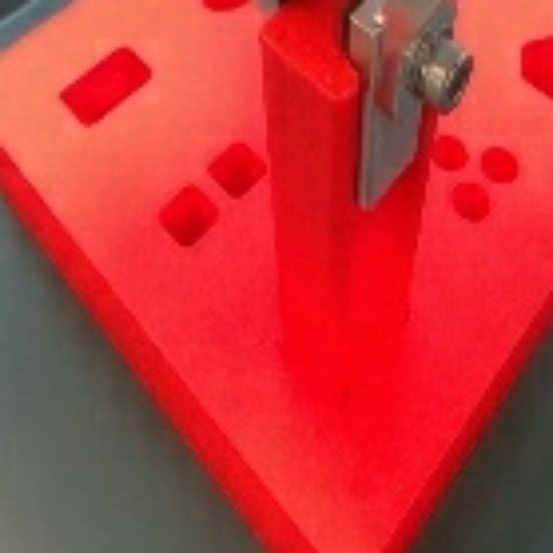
**Distance of the spot at (224,451) from the lens?**
roughly 20 centimeters

**What is the range offset of the spot at (25,264) behind the spot at (356,543)?**
roughly 11 centimeters

**depth from camera for the spot at (192,531)**
roughly 22 centimeters

**please estimate depth for the spot at (97,232)**
roughly 23 centimeters

